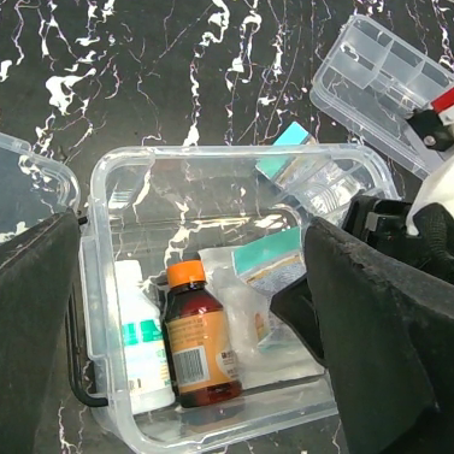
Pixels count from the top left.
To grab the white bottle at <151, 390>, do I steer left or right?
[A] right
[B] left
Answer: [B]
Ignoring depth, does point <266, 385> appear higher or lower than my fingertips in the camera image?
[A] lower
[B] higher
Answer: [A]
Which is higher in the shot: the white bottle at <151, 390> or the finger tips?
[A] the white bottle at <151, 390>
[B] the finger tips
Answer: [B]
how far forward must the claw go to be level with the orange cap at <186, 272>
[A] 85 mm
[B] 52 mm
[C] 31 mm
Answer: [A]
